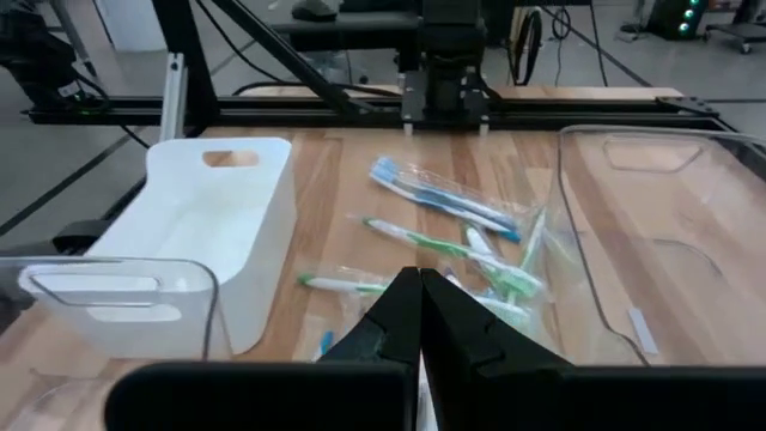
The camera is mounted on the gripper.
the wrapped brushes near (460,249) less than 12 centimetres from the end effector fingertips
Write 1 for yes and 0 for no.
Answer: 0
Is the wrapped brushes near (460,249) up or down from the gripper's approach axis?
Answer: down
